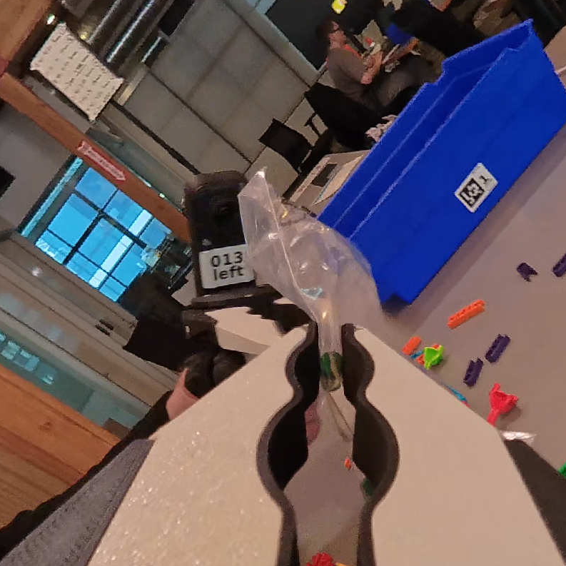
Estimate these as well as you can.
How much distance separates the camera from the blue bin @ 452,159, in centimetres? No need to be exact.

60

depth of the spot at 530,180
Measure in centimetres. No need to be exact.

59

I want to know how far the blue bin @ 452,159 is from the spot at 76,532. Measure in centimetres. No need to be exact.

58

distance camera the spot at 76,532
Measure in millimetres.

75

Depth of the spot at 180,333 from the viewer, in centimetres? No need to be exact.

269

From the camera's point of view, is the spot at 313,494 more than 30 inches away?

No.

